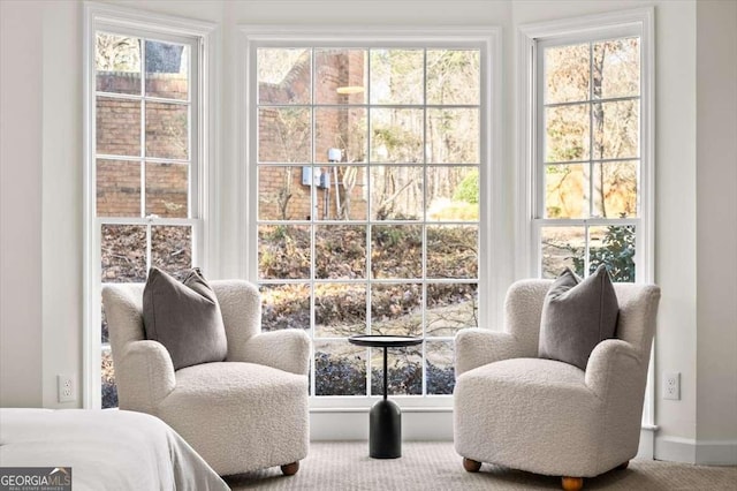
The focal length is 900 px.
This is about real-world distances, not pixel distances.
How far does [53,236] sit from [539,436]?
2.56 meters

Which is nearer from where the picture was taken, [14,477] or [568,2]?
[14,477]

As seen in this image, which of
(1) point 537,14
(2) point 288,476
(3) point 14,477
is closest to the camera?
(3) point 14,477

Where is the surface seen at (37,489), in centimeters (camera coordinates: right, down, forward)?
(-67, 49, 184)

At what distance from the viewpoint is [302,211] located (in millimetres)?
5340

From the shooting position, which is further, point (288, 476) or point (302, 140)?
point (302, 140)

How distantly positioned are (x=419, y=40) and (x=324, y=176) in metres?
0.97

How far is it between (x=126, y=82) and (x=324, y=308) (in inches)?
66.7

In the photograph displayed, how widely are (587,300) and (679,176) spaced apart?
0.87m

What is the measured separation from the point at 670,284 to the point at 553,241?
0.75 meters

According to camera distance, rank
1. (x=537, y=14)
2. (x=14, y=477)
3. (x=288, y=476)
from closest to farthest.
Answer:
(x=14, y=477) < (x=288, y=476) < (x=537, y=14)

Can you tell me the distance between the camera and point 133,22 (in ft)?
16.0

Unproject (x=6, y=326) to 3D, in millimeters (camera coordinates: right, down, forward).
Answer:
(-1757, 394, 4391)

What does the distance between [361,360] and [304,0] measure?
212 centimetres

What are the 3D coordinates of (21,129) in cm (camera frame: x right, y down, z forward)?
(-169, -56, 441)

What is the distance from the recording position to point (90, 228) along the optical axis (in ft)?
15.5

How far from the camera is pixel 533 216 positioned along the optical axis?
523 centimetres

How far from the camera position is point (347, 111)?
17.6ft

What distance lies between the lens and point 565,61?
5191 millimetres

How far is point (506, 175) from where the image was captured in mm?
5254

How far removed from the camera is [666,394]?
470cm

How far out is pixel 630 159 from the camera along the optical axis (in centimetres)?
496
